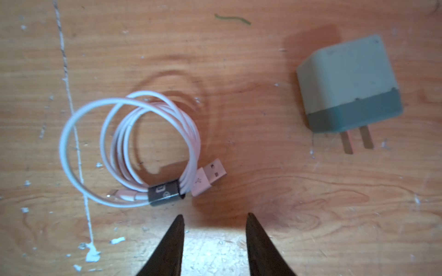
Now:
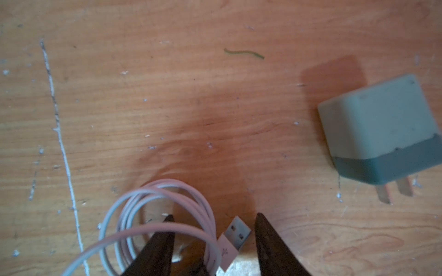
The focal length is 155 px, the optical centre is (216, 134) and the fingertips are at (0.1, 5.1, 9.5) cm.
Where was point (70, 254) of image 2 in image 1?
[72, 187]
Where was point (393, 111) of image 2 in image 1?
[355, 66]
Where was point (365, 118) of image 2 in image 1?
[331, 72]
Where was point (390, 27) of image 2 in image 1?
[371, 0]
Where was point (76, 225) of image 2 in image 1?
[78, 163]
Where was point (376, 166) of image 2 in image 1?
[338, 114]
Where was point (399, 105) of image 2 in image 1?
[361, 61]
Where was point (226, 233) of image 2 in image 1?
[205, 168]
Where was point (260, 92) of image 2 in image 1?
[246, 55]
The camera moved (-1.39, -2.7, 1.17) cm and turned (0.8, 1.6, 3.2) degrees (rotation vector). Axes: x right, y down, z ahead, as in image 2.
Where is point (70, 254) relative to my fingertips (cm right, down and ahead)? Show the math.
In image 1: (72, 187)
Lens distortion: small
With the camera's turn undone = (72, 187) rotated by (-0.8, -1.6, -3.2) degrees = (66, 199)
Disparity in y = 199 − 254 = -55 px
Pixels from centre = 199 − 134 = 65 px
Depth = (focal length × move down − pixels from centre × move ahead) ÷ disparity = (155 × (-2.7) − 65 × 1.17) ÷ (-55) = (-418.5 − 76.05) ÷ (-55) = -494.55 ÷ (-55) = 9.0 cm
Right of the camera ≈ -8.5 cm
Down from the camera ≈ 6.6 cm
From the fingertips = (right, down, depth) − fingertips = (-8.5, 6.6, 9.0) − (0.1, 5.1, 9.5) = (-8.6, 1.5, -0.5) cm
Between the fingers? no
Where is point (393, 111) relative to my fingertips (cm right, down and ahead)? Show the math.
In image 1: (355, 66)
Lens distortion: small
With the camera's turn undone = (355, 66) rotated by (-0.8, -1.6, -3.2) degrees = (343, 63)
Disparity in x = 343 − 393 = -50 px
Pixels from centre = 343 − 216 = 127 px
Depth = (focal length × move right − pixels from centre × move ahead) ÷ disparity = (155 × (-1.39) − 127 × 1.17) ÷ (-50) = (-215.45 − 148.59) ÷ (-50) = -364.04 ÷ (-50) = 7.3 cm
Right of the camera = (x − centre x) × depth ÷ focal length = (393 − 216) × 7.3 ÷ 155 = 8.3 cm
Down from the camera = (y − centre y) × depth ÷ focal length = (111 − 134) × 7.3 ÷ 155 = -1.1 cm
From the fingertips = (right, down, depth) − fingertips = (8.3, -1.1, 7.3) − (0.1, 5.1, 9.5) = (8.2, -6.2, -2.2) cm
Between the fingers? no
